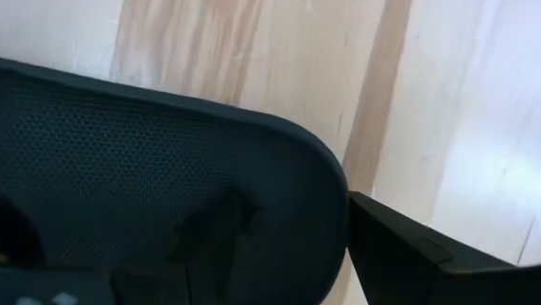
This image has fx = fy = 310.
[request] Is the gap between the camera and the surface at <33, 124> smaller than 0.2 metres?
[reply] Yes
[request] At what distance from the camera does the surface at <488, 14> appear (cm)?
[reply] About 10.3 centimetres
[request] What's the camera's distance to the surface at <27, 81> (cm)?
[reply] About 8.2 centimetres
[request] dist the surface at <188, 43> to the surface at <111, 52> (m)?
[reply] About 0.024 metres
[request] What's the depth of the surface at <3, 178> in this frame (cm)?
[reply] About 8.4 centimetres
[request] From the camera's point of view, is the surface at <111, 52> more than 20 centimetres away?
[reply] No
